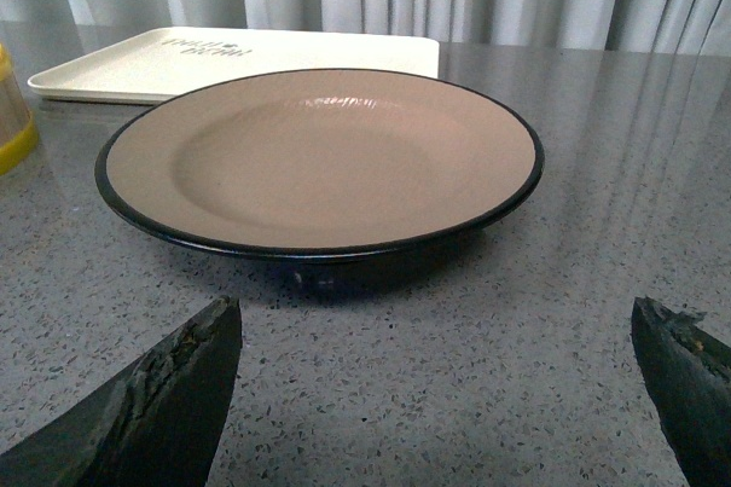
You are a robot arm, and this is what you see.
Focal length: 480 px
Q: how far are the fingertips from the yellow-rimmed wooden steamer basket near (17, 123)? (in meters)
The yellow-rimmed wooden steamer basket near (17, 123) is 0.36 meters away.

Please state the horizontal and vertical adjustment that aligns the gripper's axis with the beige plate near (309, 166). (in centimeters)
The alignment correction needed for the beige plate near (309, 166) in gripper coordinates is 6 centimeters left and 6 centimeters down.

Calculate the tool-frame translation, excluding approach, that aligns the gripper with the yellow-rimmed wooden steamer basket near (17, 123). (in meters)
Aligning the claw with the yellow-rimmed wooden steamer basket near (17, 123) in the tool frame takes 0.27 meters left and 0.05 meters down.

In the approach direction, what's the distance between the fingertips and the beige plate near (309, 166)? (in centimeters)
Around 19 centimeters to go.

